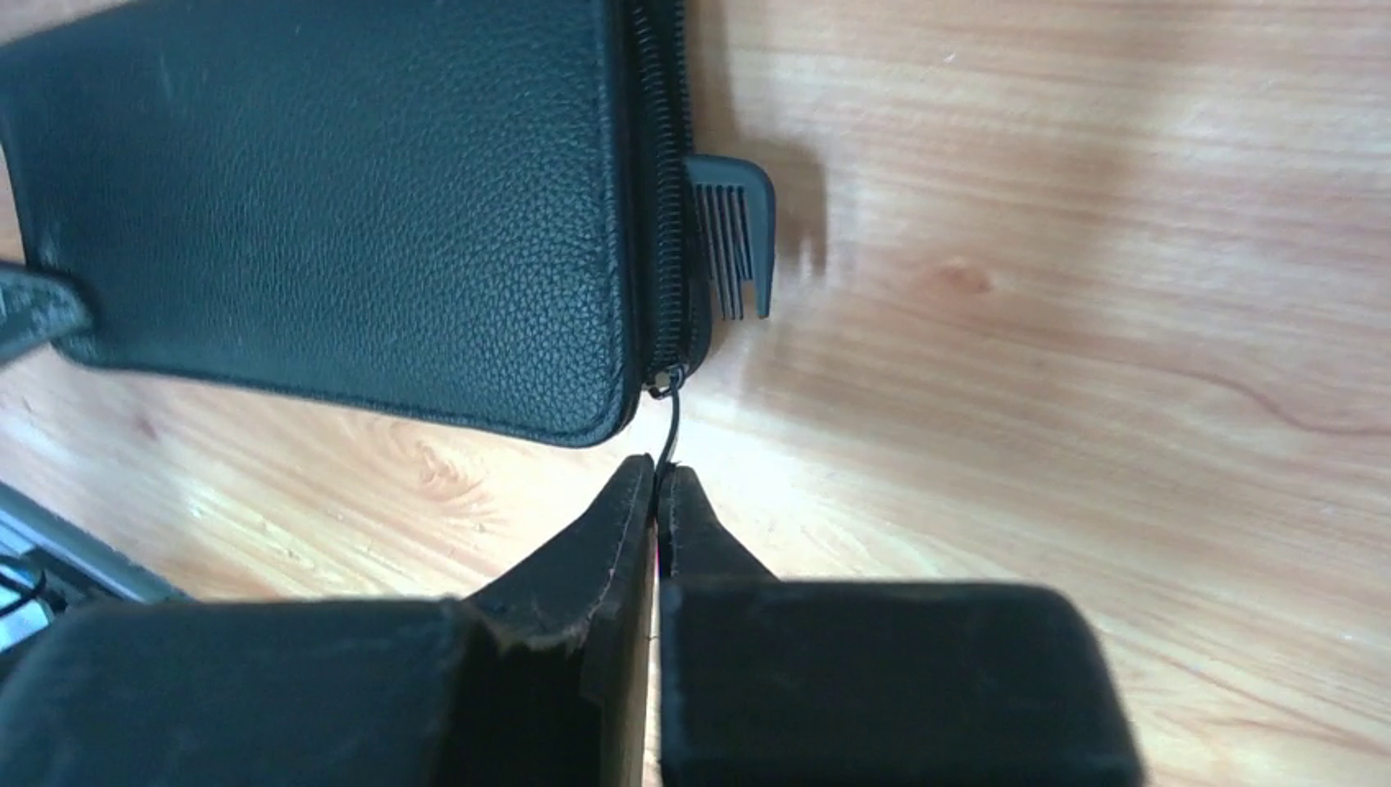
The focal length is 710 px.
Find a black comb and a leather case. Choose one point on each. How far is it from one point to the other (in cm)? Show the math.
Black comb: pixel (732, 187), depth: about 13.5 cm
Leather case: pixel (350, 189), depth: about 16.2 cm
Gap across the image: about 8.7 cm
Depth gap = 16.2 - 13.5 = 2.7 cm
Distance = sqrt(gap across the image^2 + depth gap^2) = sqrt(8.7^2 + 2.7^2) = 9.1 cm
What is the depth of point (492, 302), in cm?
15.1
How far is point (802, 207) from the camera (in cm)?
14.3
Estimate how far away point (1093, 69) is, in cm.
11.2
